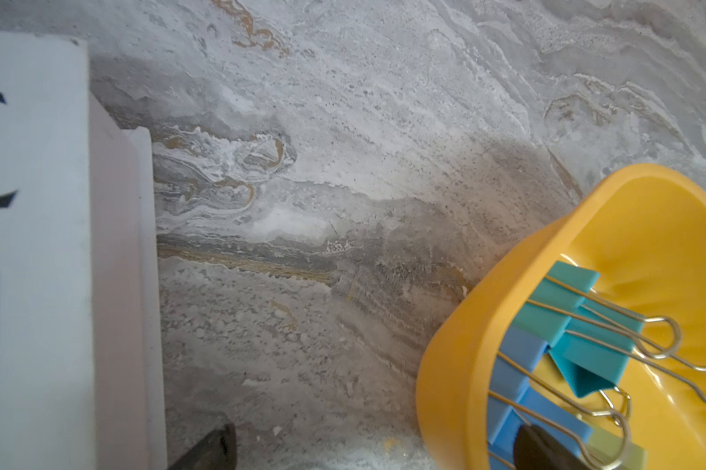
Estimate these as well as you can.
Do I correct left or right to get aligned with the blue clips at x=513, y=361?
right

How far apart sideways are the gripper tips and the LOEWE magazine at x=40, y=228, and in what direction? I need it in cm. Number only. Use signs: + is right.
-8.9

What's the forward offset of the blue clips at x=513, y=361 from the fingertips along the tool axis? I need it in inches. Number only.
1.5

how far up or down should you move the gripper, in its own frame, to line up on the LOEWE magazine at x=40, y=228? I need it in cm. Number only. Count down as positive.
-6.1

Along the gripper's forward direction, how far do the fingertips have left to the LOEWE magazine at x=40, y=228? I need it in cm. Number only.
1.2

